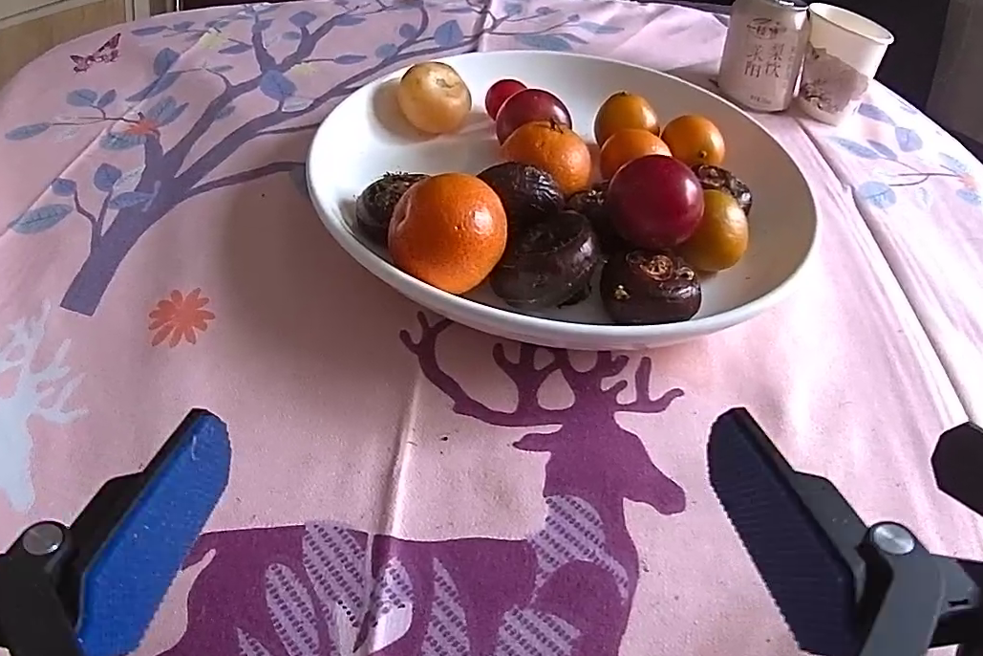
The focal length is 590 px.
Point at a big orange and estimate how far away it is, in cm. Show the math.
Position in the image: (451, 221)
Opposite edges: (397, 203), (501, 254)
Apparent span = sqrt((501 - 397)^2 + (254 - 203)^2) = 116 px
True span ≈ 4.2 cm
Depth = focal length * true span / apparent span = 590 * 4.2 / 116 = 21.4 cm
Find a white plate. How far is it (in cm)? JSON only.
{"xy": [366, 139], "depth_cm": 31.4}
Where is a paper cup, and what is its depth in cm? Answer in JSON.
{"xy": [848, 48], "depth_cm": 35.1}
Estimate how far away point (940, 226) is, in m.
0.294
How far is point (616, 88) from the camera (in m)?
0.369
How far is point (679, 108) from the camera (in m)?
0.351
